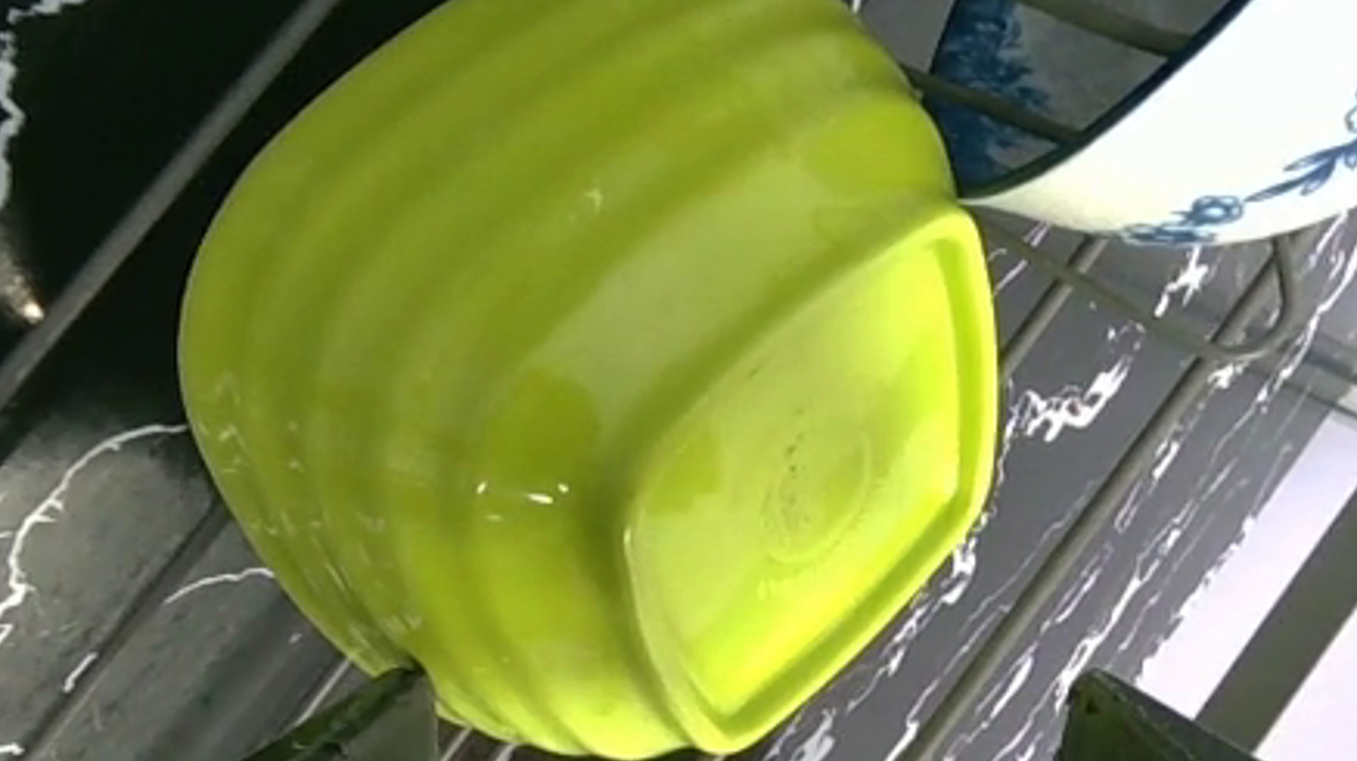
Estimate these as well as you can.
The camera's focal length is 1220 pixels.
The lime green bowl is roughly 89 mm across.
